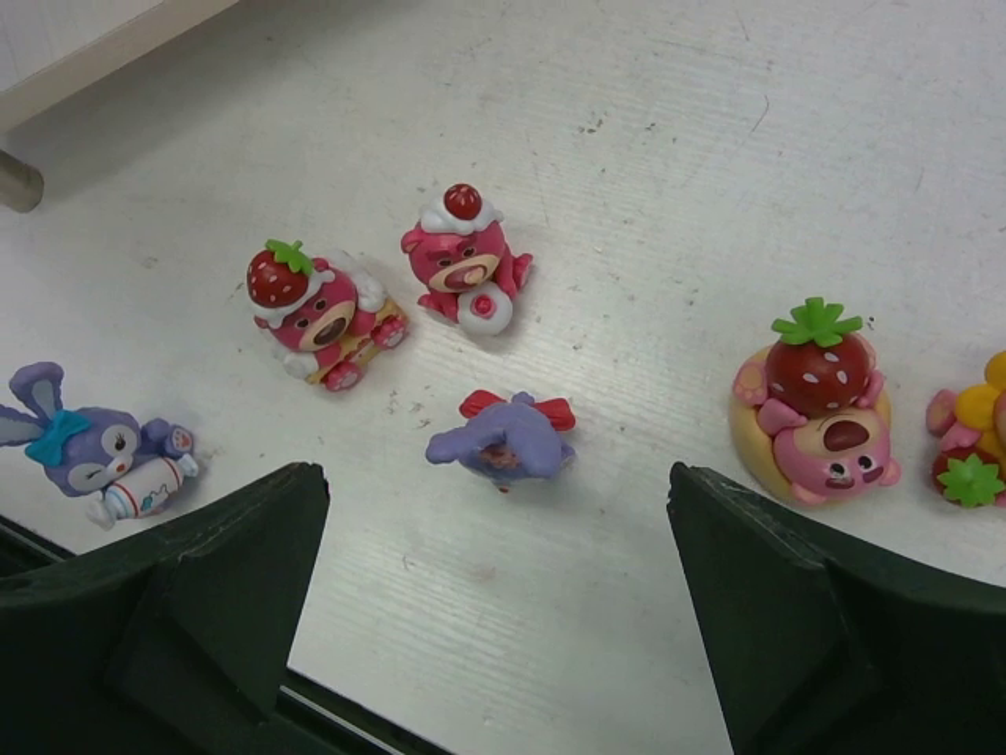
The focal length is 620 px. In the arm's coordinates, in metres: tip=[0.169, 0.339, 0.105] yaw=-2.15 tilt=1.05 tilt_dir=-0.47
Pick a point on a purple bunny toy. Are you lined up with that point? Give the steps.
Purple bunny toy: pixel (511, 441)
Spot straight below the gripper: (507, 458)
Offset right in the image ≈ 0.002 m
Offset up in the image ≈ 0.005 m
Image right, in the arm's axes = (cos(yaw), sin(yaw)) = (cos(-2.15), sin(-2.15)) = (-0.547, -0.837)
Image up, in the arm's axes = (-sin(yaw), cos(yaw)) = (0.837, -0.547)
Move = offset right × image right + offset up × image up = 0.002 × (-0.547, -0.837) + 0.005 × (0.837, -0.547) = (0.003, -0.004) m
Goal = tip + move = (0.169, 0.339) + (0.003, -0.004) = (0.172, 0.335) m
Distance to move = √(0.003² + (-0.004)²) = 0.005 m
Lined up (within 0.02 m)? 0.005 < 0.02, so yes
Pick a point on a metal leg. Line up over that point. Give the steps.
Metal leg: pixel (25, 189)
Spot straight below the gripper: (507, 458)
Offset right in the image ≈ -0.263 m
Offset up in the image ≈ 0.140 m
Image right, in the arm's axes = (cos(yaw), sin(yaw)) = (cos(-2.15), sin(-2.15)) = (-0.547, -0.837)
Image up, in the arm's axes = (-sin(yaw), cos(yaw)) = (0.837, -0.547)
Move = offset right × image right + offset up × image up = -0.263 × (-0.547, -0.837) + 0.140 × (0.837, -0.547) = (0.261, 0.144) m
Goal = tip + move = (0.169, 0.339) + (0.261, 0.144) = (0.430, 0.483) m
Distance to move = √(0.261² + 0.144²) = 0.298 m
Lined up to begin with (within 0.02 m)? 0.298 ≥ 0.02, so no
